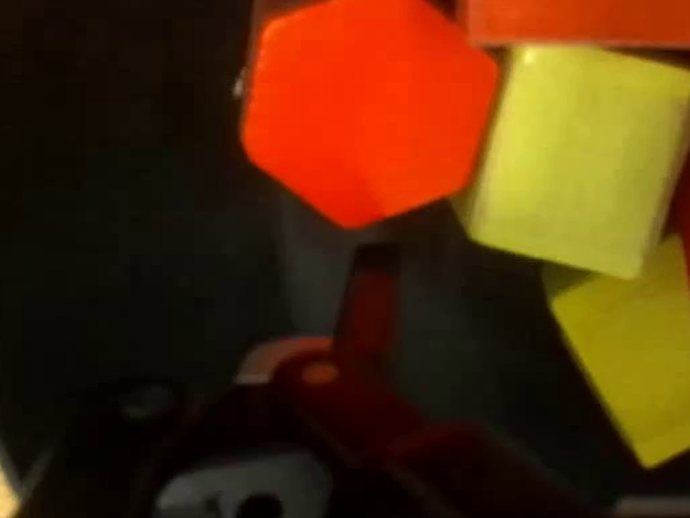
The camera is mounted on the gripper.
The pale yellow block @ (583,161) has a depth from the camera of 14.2 cm.
In the comparison between the spot at pixel (686,515) and the orange-red hexagonal block @ (368,101), the closer to the camera is the spot at pixel (686,515).
The z-distance from the camera to the spot at pixel (305,122) is 14.2 cm.
The Euclidean distance from the pale yellow block @ (583,161) to the orange-red hexagonal block @ (368,101) measures 3.3 cm.
The camera depth at the spot at pixel (150,184) is 15.1 cm.
The picture puts the spot at pixel (131,320) at a depth of 15.1 cm.
